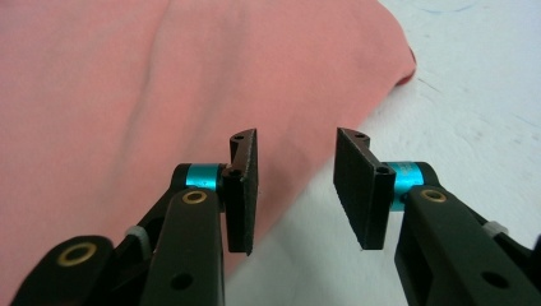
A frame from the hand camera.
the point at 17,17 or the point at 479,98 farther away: point at 17,17
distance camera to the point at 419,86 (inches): 6.5
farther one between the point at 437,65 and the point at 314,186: point at 437,65
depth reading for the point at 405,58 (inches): 6.4
